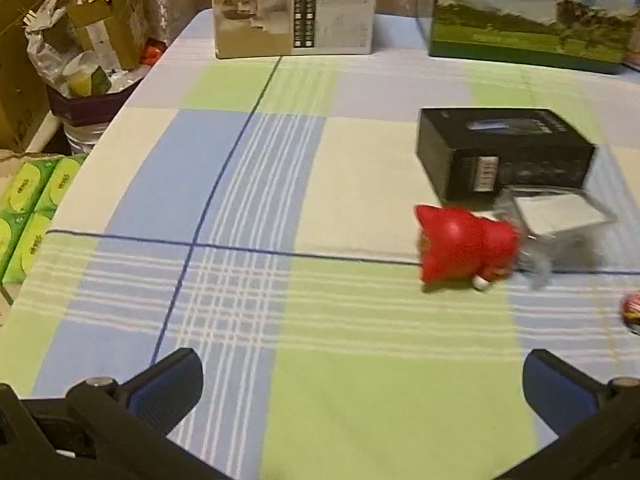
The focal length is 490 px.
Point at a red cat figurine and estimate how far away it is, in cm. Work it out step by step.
Pixel: (459, 245)
Endpoints: (418, 244), (517, 250)
Size in pixels = √((517 - 418)² + (250 - 244)²) = 99 px
Actual size ≈ 6.8 cm
Depth = focal length · actual size / size in pixels = 490 · 6.8 / 99 = 33.7 cm
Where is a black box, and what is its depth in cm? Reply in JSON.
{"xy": [470, 150], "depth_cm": 34.7}
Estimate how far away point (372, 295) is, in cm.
31.8
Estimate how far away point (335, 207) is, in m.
0.375
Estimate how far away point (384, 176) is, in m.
0.404
